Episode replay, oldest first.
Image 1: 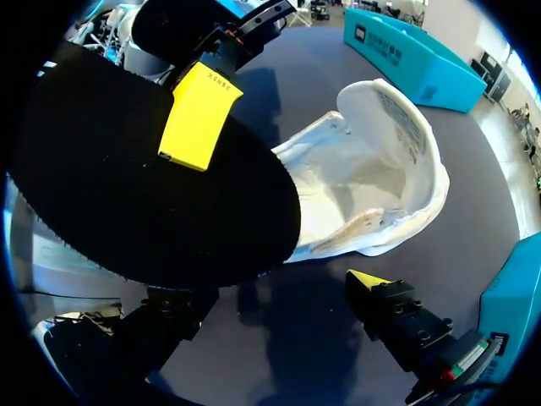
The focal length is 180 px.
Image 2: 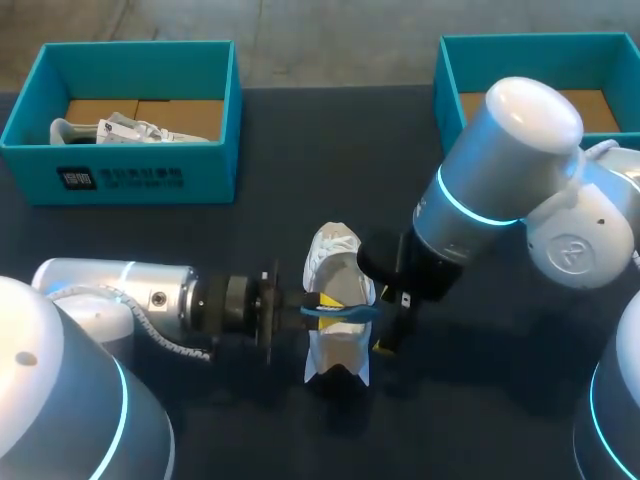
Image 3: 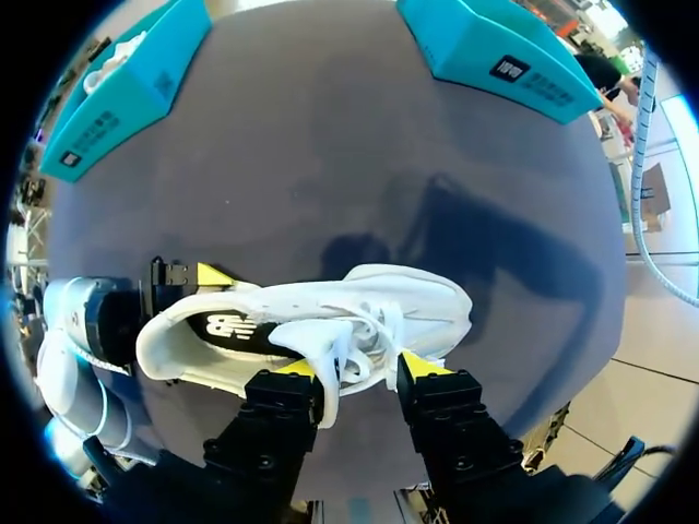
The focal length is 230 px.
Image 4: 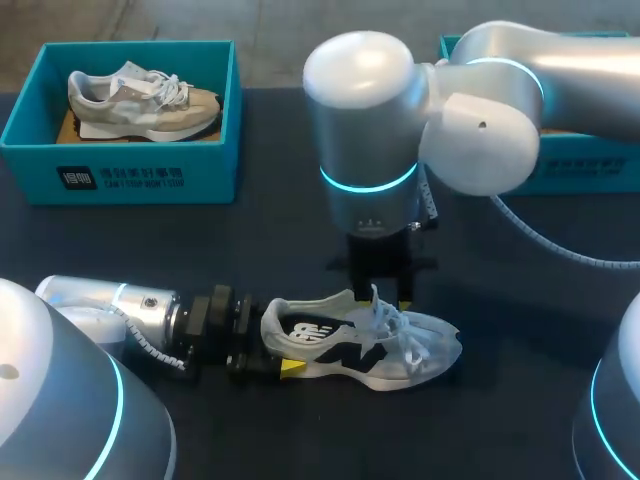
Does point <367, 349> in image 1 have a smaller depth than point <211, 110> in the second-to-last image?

yes

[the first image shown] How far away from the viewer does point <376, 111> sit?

78 mm

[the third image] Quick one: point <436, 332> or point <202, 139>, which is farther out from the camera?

point <202, 139>

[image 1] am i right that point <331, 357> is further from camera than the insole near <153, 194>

yes

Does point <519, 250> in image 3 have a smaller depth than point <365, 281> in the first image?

no

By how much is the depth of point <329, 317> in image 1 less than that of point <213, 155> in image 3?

36 mm

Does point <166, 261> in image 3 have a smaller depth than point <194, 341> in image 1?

no

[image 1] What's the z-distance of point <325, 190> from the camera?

181 mm

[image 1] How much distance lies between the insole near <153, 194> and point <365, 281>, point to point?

102 mm

